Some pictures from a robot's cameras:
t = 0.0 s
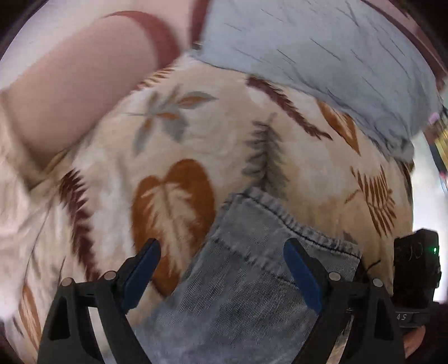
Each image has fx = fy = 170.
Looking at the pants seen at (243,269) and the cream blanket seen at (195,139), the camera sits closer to the pants.
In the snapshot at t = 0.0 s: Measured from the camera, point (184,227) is 18.2 centimeters away.
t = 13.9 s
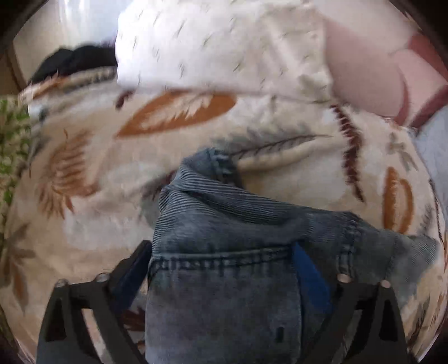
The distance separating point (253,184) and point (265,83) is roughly 17.1 centimeters.
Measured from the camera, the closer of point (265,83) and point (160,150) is point (160,150).
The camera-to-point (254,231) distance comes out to 9.4 centimeters.
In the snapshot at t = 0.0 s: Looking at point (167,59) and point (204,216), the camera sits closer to point (204,216).
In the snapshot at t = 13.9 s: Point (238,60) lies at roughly 18.3 centimeters from the camera.
